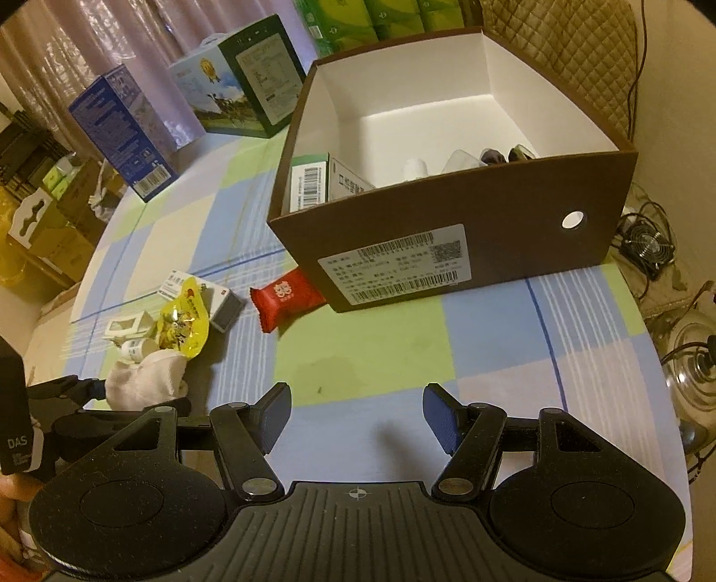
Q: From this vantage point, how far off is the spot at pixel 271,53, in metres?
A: 0.42 m
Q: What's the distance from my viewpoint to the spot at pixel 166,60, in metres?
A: 0.99 m
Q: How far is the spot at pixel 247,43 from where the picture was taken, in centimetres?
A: 38 cm
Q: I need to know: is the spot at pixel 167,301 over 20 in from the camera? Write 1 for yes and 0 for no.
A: 0
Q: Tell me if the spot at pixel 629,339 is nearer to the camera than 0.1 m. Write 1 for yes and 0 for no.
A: 0
